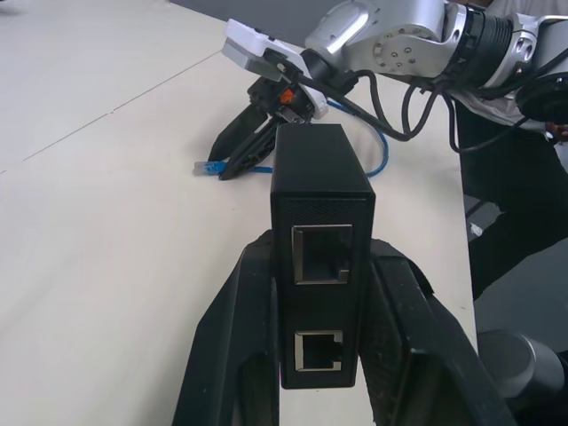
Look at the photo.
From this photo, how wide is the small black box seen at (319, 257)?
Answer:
I'd estimate 20 mm.
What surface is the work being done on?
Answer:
The work is being done on a white tabletop.
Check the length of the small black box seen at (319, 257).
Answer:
Around 74 mm long.
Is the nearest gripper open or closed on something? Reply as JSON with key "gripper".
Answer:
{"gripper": "closed"}
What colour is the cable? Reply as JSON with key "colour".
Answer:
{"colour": "blue"}
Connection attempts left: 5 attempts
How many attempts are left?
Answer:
5 attempts
